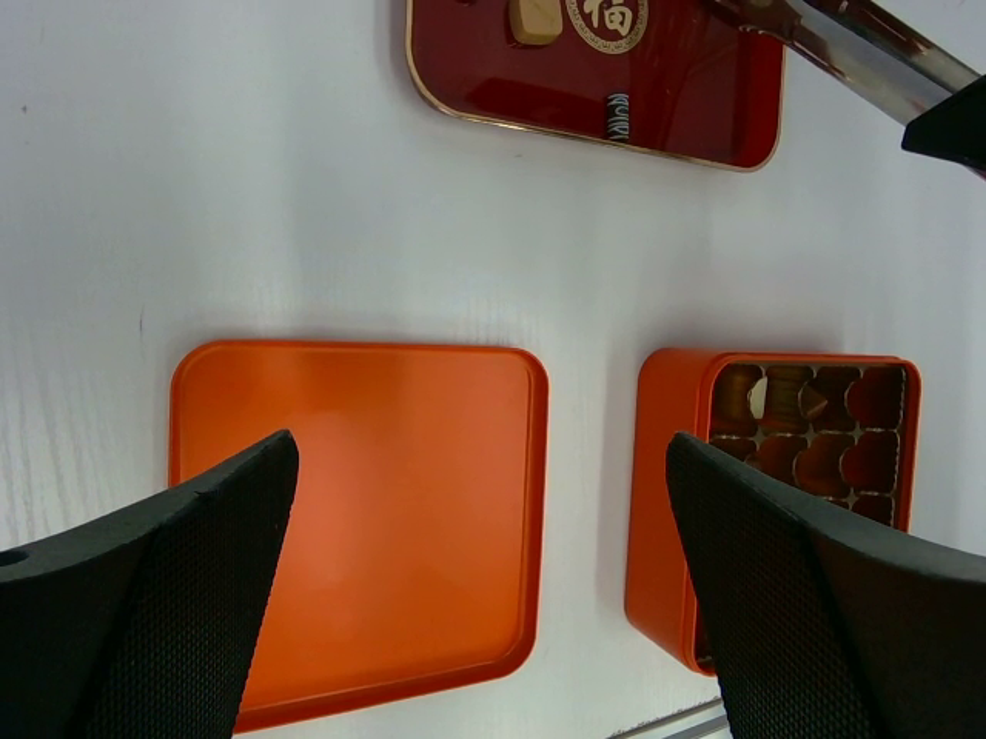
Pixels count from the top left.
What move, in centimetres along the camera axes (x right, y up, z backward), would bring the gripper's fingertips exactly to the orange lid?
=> (-4.3, -9.8, -16.9)
